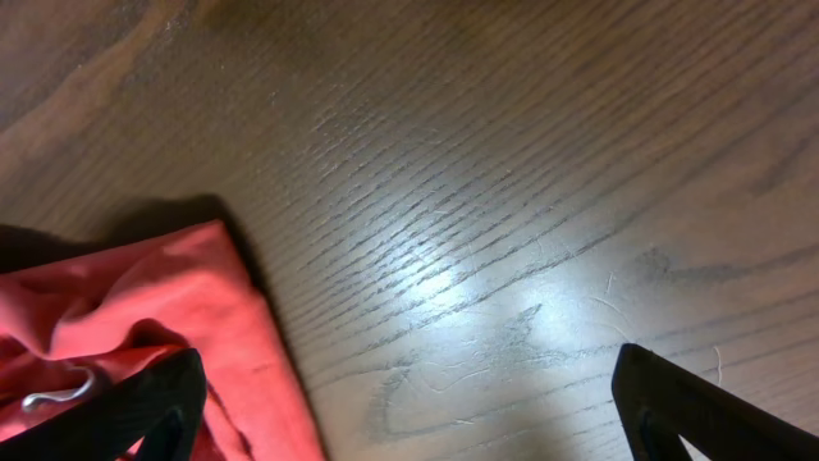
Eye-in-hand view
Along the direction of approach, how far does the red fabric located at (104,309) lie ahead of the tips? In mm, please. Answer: 82
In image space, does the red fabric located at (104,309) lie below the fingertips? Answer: no
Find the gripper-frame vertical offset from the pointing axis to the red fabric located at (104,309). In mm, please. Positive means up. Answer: -40
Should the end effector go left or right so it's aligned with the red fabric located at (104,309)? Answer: left
